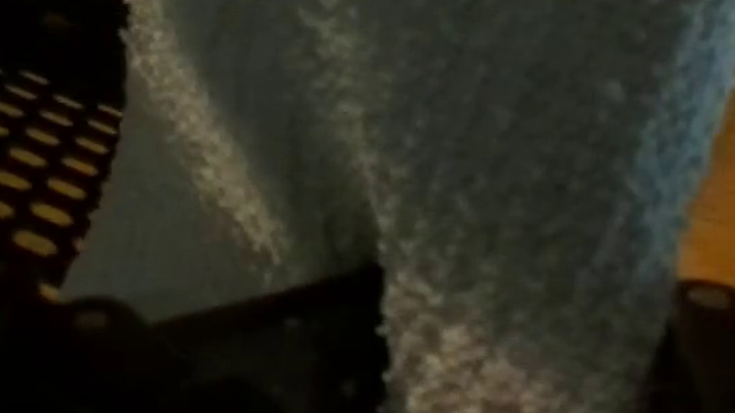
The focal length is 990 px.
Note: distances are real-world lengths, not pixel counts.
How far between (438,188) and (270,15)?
32 mm

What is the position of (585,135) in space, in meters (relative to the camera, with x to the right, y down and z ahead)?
(0.024, -0.008, 0.115)

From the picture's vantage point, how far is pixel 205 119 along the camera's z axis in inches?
5.43

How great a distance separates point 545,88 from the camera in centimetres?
11.4

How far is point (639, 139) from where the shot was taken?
0.377 feet

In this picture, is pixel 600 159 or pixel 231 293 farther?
pixel 231 293

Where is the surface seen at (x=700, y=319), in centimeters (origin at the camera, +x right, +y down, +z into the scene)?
(3.9, 1.3, 12.9)

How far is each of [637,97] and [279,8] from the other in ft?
0.144

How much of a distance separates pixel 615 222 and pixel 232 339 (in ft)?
0.148

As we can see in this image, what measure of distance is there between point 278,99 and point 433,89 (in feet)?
0.079

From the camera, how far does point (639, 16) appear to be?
0.366 ft

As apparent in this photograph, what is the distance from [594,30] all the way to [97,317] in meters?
0.065

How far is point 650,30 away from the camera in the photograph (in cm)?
11.2

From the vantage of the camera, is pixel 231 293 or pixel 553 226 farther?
pixel 231 293

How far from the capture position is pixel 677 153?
116 mm

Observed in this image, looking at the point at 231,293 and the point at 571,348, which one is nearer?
the point at 571,348

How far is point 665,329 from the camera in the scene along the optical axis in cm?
12.7

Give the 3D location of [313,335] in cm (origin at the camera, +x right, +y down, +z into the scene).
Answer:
(-0.7, 1.6, 12.6)

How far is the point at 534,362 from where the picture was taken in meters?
0.110

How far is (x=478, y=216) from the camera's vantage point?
118 mm

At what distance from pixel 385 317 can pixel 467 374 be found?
0.038ft
